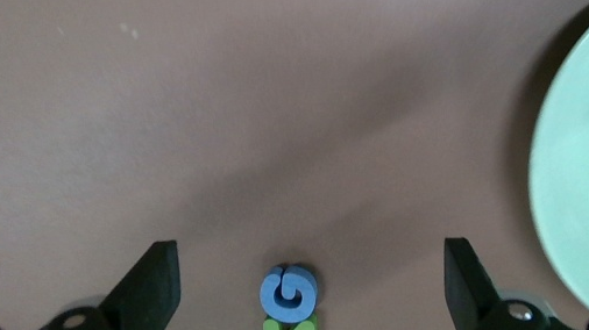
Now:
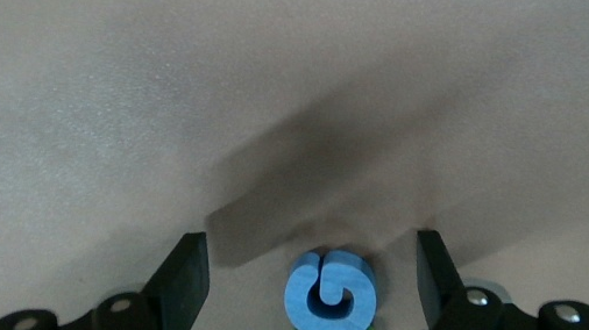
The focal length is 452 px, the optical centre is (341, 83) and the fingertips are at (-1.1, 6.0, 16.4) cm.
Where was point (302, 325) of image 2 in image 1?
[270, 312]
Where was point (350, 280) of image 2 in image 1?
[300, 284]
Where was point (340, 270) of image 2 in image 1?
[294, 278]
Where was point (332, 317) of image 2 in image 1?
[289, 307]
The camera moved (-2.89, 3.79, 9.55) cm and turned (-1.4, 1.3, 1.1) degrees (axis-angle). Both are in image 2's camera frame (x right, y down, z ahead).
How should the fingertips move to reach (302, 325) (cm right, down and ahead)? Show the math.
In image 1: (270, 312)
Lens distortion: small
Without the rotation = (270, 312) rotated by (1.4, -1.3, -1.1) degrees = (265, 301)
Disparity in x = 265 - 302 = -37 px
Pixels from centre = 265 - 341 = -76 px
Depth = (focal length × move right - pixels from centre × move ahead) / disparity = (452 × (-2.89) - (-76) × 9.55) / (-37) = (-1306.28 - (-725.8)) / (-37) = -580.48 / (-37) = 15.7 cm
Right of the camera = (x - centre x) × depth / focal length = (302 - 341) × 15.7 / 452 = -1.4 cm
Down from the camera = (y - centre y) × depth / focal length = (325 - 83) × 15.7 / 452 = 8.4 cm
From the fingertips = (right, down, depth) - fingertips = (-1.4, 8.4, 15.7) - (-1.1, 6.0, 16.4) = (-0.3, 2.4, -0.7) cm
Would closing now pinch that exact spot? no
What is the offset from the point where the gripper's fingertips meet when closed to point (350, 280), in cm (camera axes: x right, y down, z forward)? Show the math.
In image 1: (300, 284)
Lens distortion: small
Without the rotation = (300, 284) rotated by (1.4, -1.3, -1.1) degrees = (294, 272)
Disparity in x = 294 - 350 = -56 px
Pixels from centre = 294 - 341 = -47 px
Depth = (focal length × move right - pixels from centre × move ahead) / disparity = (452 × (-2.89) - (-47) × 9.55) / (-56) = (-1306.28 - (-448.85)) / (-56) = -857.43 / (-56) = 15.3 cm
Right of the camera = (x - centre x) × depth / focal length = (350 - 341) × 15.3 / 452 = 0.3 cm
Down from the camera = (y - centre y) × depth / focal length = (280 - 83) × 15.3 / 452 = 6.7 cm
From the fingertips = (right, down, depth) - fingertips = (0.3, 6.7, 15.3) - (-1.1, 6.0, 16.4) = (1.4, 0.7, -1.1) cm
Would closing now pinch that exact spot? yes
